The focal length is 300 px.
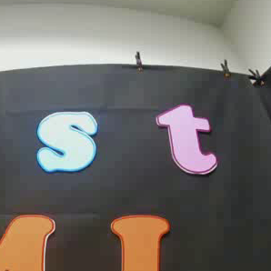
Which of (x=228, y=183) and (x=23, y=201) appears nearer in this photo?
(x=23, y=201)

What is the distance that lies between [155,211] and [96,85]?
51.7 centimetres

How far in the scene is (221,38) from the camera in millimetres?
1591

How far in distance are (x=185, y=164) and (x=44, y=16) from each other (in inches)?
44.19

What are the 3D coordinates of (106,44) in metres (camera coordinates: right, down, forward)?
(-0.100, -0.485, 1.309)

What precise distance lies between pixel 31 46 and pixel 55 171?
0.758 meters

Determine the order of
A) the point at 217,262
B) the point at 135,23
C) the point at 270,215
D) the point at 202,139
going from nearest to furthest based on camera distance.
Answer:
1. the point at 217,262
2. the point at 270,215
3. the point at 202,139
4. the point at 135,23

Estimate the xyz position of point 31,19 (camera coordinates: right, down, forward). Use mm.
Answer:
(-460, -718, 1370)

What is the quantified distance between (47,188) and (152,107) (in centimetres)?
44.9

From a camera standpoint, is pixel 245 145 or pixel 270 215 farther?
pixel 245 145

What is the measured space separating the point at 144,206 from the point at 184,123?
0.348 metres

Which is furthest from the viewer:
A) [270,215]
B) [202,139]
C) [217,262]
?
[202,139]

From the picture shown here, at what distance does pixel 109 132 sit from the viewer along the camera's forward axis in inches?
35.24

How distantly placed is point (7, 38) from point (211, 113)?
95.4 centimetres

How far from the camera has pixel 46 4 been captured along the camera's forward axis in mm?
1477

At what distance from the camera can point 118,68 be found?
1068 mm

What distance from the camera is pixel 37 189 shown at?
2.498 feet

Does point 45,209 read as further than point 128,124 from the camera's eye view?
No

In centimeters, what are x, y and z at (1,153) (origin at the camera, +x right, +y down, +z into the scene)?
(-38.9, 4.7, 81.6)

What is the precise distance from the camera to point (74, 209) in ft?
2.430

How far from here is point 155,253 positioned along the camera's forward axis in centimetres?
70.4

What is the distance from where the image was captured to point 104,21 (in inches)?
56.71

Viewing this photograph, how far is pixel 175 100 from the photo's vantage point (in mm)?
1010
